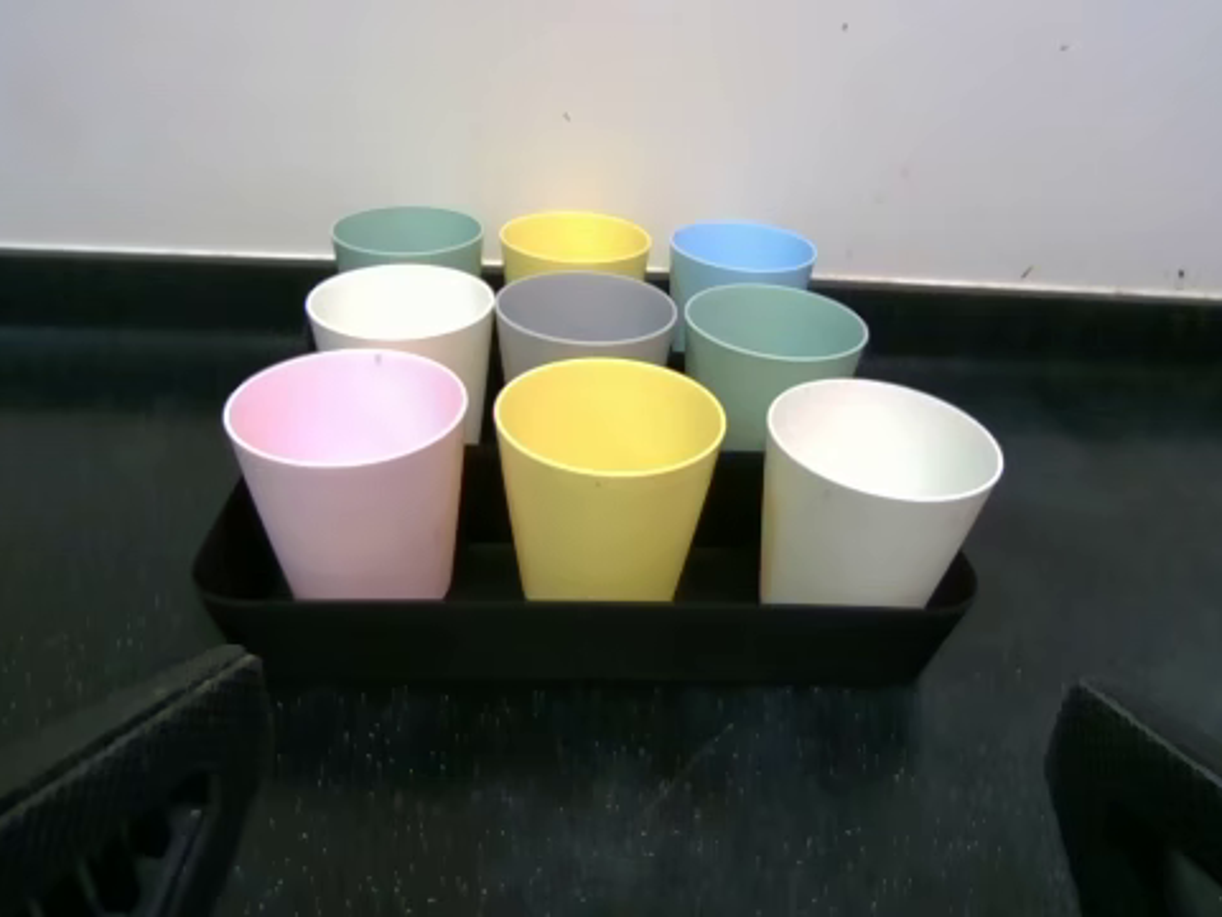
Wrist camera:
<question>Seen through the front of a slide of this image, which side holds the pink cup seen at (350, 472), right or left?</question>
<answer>left</answer>
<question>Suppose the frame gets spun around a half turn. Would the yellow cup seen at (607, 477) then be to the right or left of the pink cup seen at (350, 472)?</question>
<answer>left</answer>
